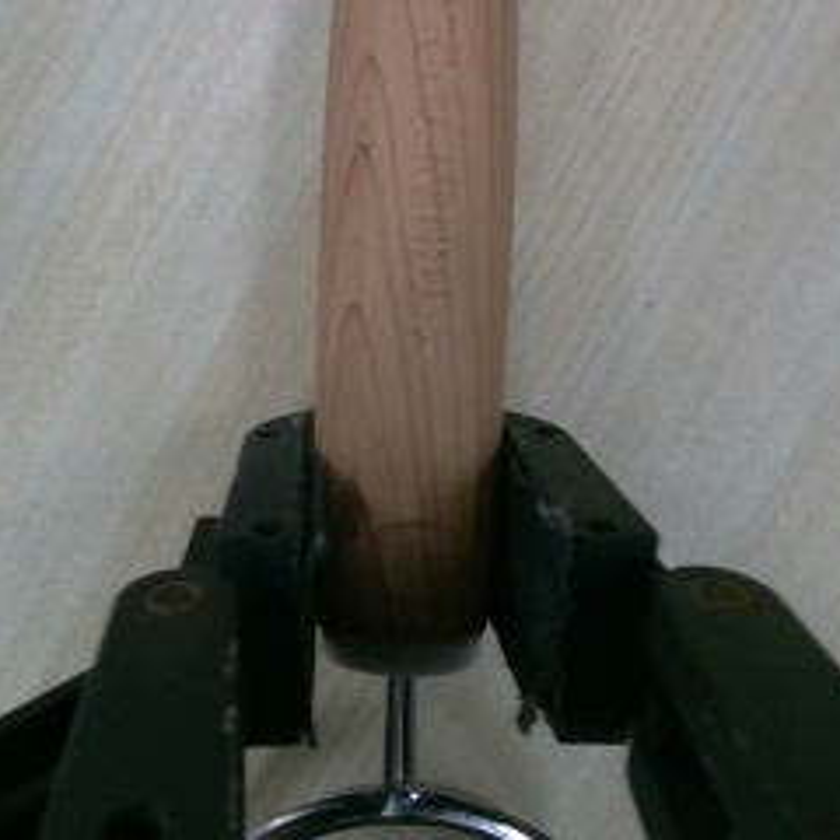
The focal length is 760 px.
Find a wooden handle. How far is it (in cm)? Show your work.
Position in the image: (418, 131)
Endpoints: (318, 320), (500, 325)
Apparent size = √((500 - 318)² + (325 - 320)²) = 182 px
Real size ≈ 2.0 cm
Depth = focal length × real size / apparent size = 760 × 2.0 / 182 = 8.4 cm
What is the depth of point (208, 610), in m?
0.065
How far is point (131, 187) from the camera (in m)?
0.106
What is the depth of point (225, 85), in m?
0.105
